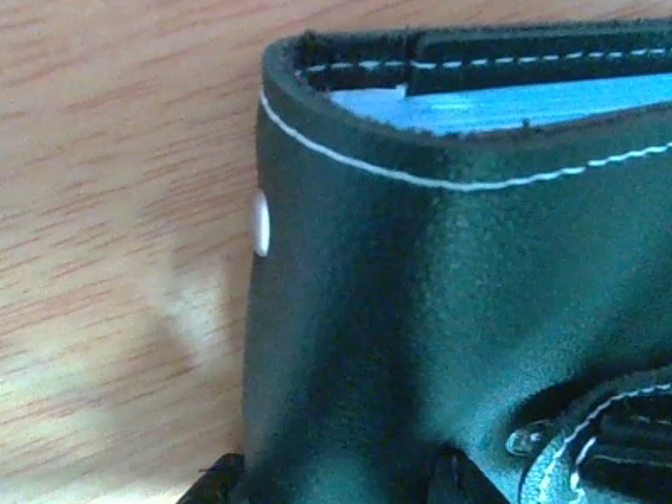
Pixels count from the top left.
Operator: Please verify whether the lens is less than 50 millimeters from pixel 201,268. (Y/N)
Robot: N
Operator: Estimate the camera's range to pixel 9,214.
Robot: Its depth is about 61 millimeters.
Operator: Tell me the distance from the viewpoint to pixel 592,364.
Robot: About 87 millimeters.
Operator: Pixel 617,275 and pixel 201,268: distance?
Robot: Approximately 49 millimeters.
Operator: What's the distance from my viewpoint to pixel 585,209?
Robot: 67 millimeters.
